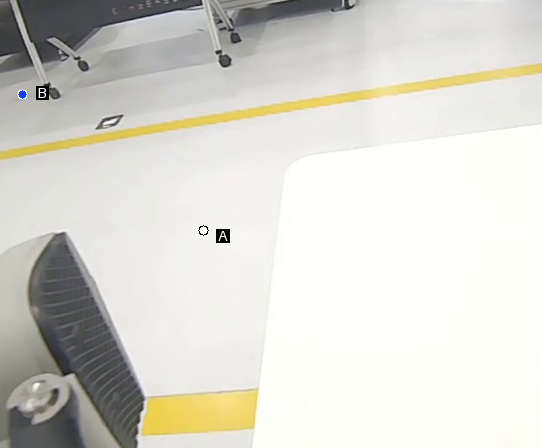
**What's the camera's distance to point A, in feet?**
5.6 ft

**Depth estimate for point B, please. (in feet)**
10.4 ft

